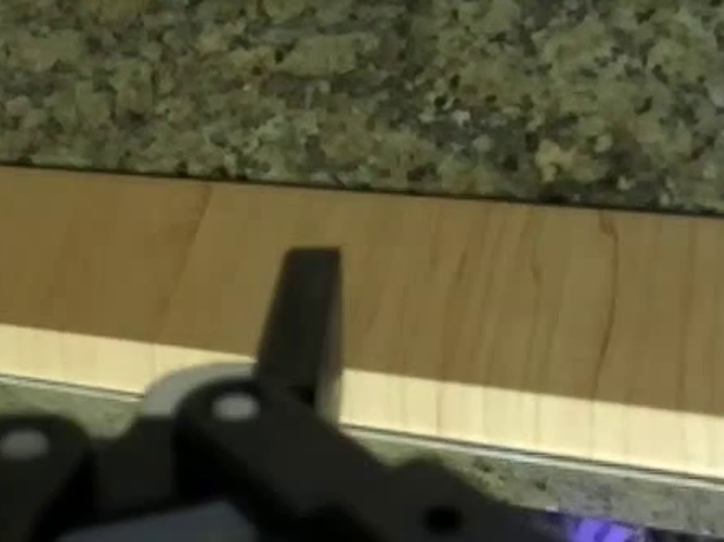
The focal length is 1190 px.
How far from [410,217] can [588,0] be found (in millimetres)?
89

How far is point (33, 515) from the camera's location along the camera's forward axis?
0.10 metres

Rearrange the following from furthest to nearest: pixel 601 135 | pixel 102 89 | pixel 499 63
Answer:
pixel 102 89
pixel 499 63
pixel 601 135

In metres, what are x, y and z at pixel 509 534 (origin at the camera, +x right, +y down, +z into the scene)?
(0.011, 0.020, 0.092)

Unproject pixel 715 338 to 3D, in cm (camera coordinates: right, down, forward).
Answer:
(8.6, 1.7, 28.7)

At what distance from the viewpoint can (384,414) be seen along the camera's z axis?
0.32 m

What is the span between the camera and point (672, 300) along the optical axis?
296 millimetres

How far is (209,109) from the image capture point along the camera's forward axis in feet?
1.24

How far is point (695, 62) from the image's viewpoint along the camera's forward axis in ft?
1.08

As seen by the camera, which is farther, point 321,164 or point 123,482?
point 321,164

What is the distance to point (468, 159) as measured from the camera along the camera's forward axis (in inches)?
13.28

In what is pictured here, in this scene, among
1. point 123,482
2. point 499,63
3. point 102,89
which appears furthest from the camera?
point 102,89

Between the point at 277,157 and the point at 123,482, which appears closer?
the point at 123,482

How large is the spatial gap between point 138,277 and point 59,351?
0.03m

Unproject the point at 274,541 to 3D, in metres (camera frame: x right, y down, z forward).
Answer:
(-0.007, 0.023, 0.105)

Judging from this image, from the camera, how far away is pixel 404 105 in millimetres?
354

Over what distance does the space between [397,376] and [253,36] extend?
137 mm

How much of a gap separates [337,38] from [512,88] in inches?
2.53

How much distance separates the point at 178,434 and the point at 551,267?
0.21m

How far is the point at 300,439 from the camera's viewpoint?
0.369ft

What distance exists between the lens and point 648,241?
30.6cm

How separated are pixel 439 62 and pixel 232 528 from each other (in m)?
0.26
